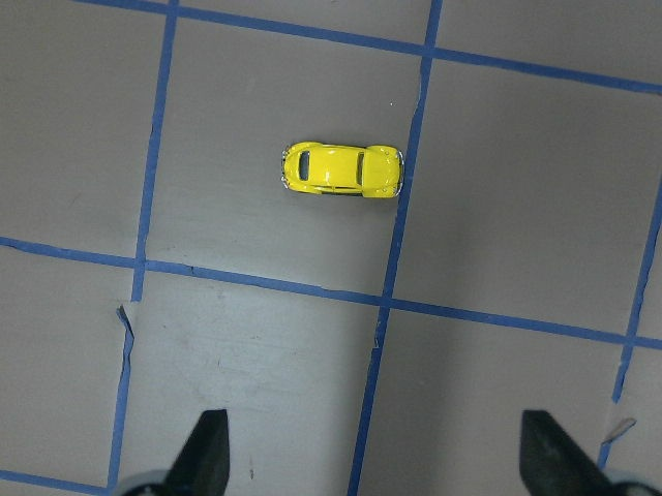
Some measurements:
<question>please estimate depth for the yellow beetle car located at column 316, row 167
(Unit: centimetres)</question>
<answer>It's about 42.3 cm away.</answer>
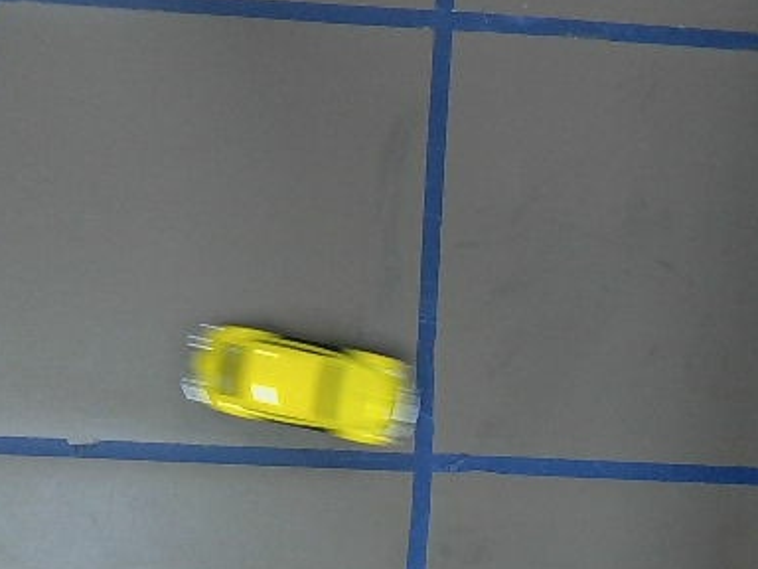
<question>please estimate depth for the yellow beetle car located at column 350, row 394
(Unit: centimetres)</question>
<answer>It's about 48.0 cm away.</answer>
